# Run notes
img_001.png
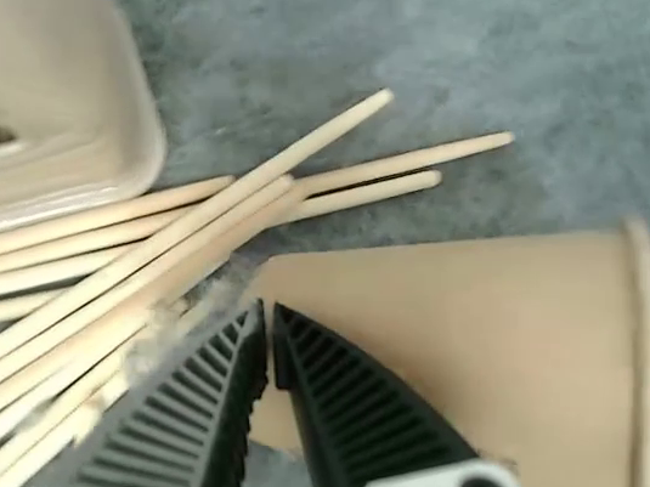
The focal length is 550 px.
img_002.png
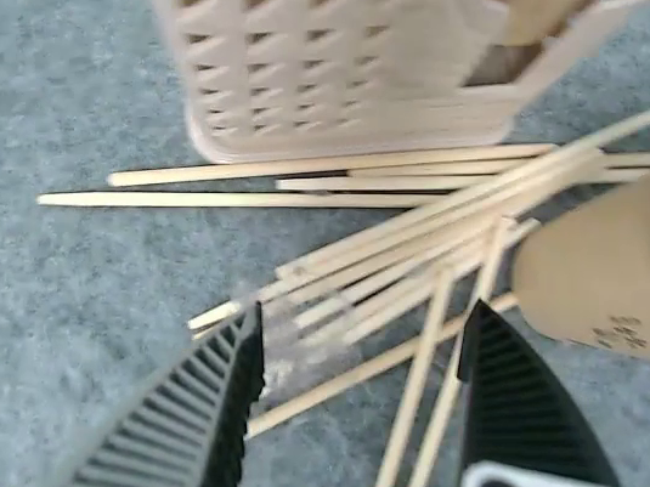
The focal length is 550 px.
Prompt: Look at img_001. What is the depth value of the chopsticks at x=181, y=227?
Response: ~14.1 cm

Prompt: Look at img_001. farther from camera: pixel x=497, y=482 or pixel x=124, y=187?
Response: pixel x=124, y=187

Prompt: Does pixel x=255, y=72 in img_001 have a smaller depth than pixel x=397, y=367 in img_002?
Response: yes

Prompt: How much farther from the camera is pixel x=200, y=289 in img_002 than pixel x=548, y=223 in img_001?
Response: 5.0 cm

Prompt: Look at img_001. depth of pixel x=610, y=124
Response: ~16.5 cm

